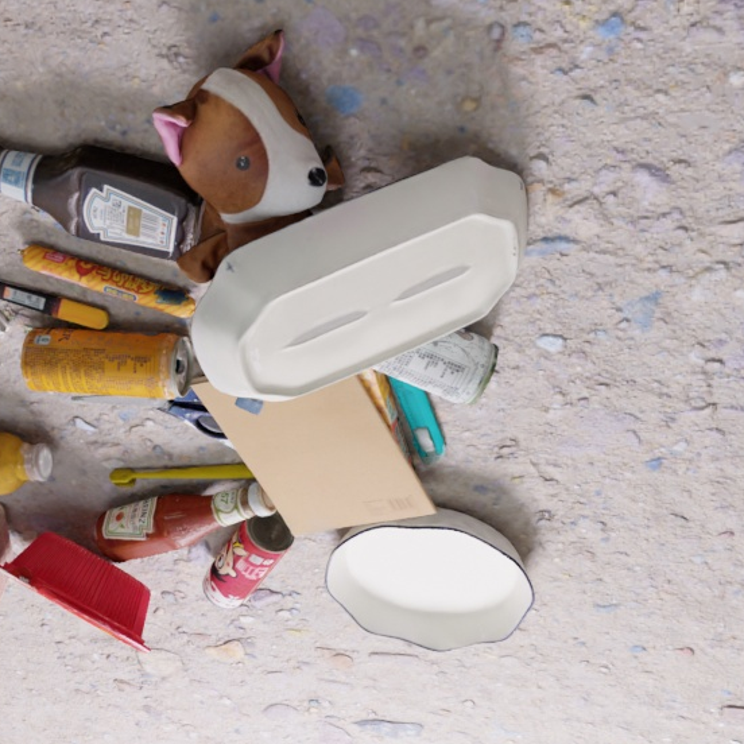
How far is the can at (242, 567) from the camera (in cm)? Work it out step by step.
Endpoints: (281, 516), (210, 600)
True span ≈ 11.3 cm
Span in the image = √((281 - 210)² + (600 - 516)²) = 110 px
Focal length ≈ 1240 px
Depth = focal length × true span / span in the image = 1240 × 11.3 / 110 = 127.4 cm
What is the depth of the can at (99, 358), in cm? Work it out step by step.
Endpoints: (19, 360), (201, 371)
True span ≈ 16.1 cm
Span in the image = √((201 - 19)² + (371 - 360)²) = 182 px
Depth = focal length × true span / span in the image = 1240 × 16.1 / 182 = 109.7 cm
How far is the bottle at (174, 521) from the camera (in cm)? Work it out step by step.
Endpoints: (94, 540), (268, 497)
True span ≈ 18.0 cm
Span in the image = √((268 - 94)² + (540 - 497)²) = 179 px
Depth = focal length × true span / span in the image = 1240 × 18.0 / 179 = 124.7 cm
